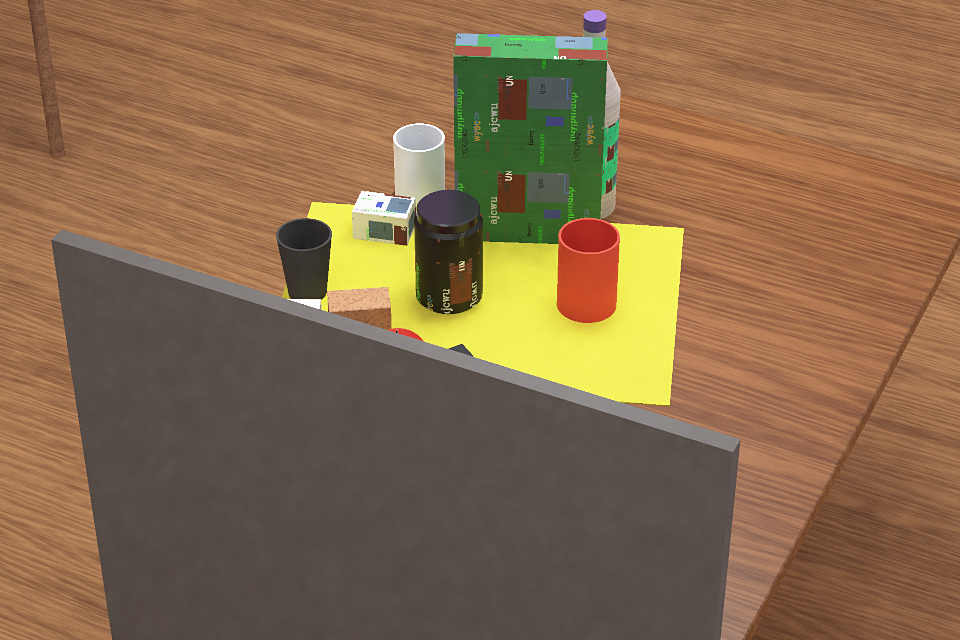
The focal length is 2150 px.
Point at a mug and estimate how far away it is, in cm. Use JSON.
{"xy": [588, 270], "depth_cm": 272.3}
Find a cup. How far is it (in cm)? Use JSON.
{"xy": [305, 257], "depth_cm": 274.8}
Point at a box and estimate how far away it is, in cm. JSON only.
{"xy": [383, 218], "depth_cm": 288.7}
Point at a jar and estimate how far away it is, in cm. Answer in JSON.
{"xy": [448, 252], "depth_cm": 272.0}
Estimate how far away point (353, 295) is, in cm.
272.7
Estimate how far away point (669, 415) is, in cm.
263.4
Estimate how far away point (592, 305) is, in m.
2.758
